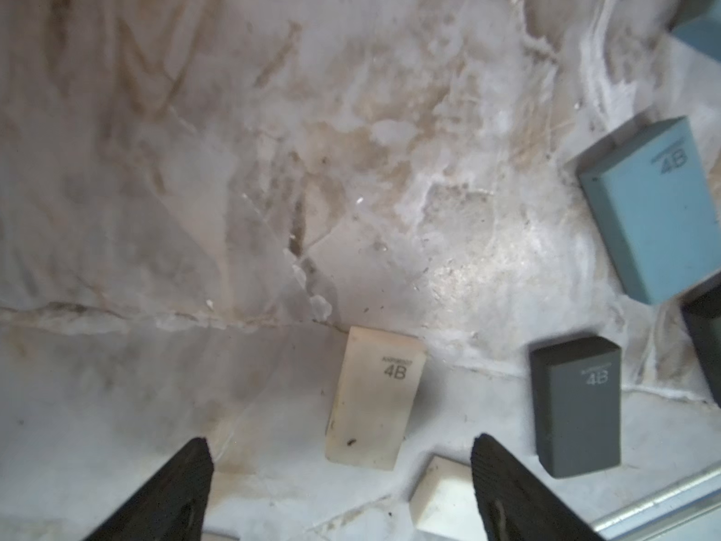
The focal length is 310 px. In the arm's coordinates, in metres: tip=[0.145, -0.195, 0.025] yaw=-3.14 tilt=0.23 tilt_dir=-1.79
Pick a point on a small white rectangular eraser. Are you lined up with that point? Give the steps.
Small white rectangular eraser: pixel (376, 396)
Where the gripper would land: (340, 428)
Gap right in the image ~ 0.012 m
Gap up in the image ~ 0.011 m
Image right, in the arm's axes = (cos(yaw), sin(yaw)) = (cos(-3.14), sin(-3.14)) = (-1.000, -0.002)
Image up, in the arm's axes = (-sin(yaw), cos(yaw)) = (0.002, -1.000)
Move = gap right * image right + gap up * image up = 0.012 * (-1.000, -0.002) + 0.011 * (0.002, -1.000) = (-0.012, -0.011) m
Target = tip + move = (0.145, -0.195) + (-0.012, -0.011) = (0.133, -0.206) m
Distance to move = sqrt((-0.012)**2 + (-0.011)**2) = 0.016 m
Lined up (within 0.02 m)? 0.016 < 0.02, so yes
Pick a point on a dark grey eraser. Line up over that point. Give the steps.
Dark grey eraser: pixel (575, 410)
Where the gripper would land: (340, 428)
Gap right in the image ~ 0.076 m
Gap up in the image ~ 0.008 m
Image right, in the arm's axes = (cos(yaw), sin(yaw)) = (cos(-3.14), sin(-3.14)) = (-1.000, -0.002)
Image up, in the arm's axes = (-sin(yaw), cos(yaw)) = (0.002, -1.000)
Move = gap right * image right + gap up * image up = 0.076 * (-1.000, -0.002) + 0.008 * (0.002, -1.000) = (-0.076, -0.008) m
Target = tip + move = (0.145, -0.195) + (-0.076, -0.008) = (0.069, -0.203) m
Distance to move = sqrt((-0.076)**2 + (-0.008)**2) = 0.076 m
Lined up already (within 0.02 m)? 0.076 >= 0.02, so no
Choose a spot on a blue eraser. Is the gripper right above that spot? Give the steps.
Blue eraser: pixel (655, 209)
Where the gripper would land: (340, 428)
Gap right in the image ~ 0.087 m
Gap up in the image ~ 0.068 m
Image right, in the arm's axes = (cos(yaw), sin(yaw)) = (cos(-3.14), sin(-3.14)) = (-1.000, -0.002)
Image up, in the arm's axes = (-sin(yaw), cos(yaw)) = (0.002, -1.000)
Move = gap right * image right + gap up * image up = 0.087 * (-1.000, -0.002) + 0.068 * (0.002, -1.000) = (-0.087, -0.068) m
Target = tip + move = (0.145, -0.195) + (-0.087, -0.068) = (0.058, -0.263) m
Distance to move = sqrt((-0.087)**2 + (-0.068)**2) = 0.110 m
Lined up (within 0.02 m)? 0.110 >= 0.02, so no
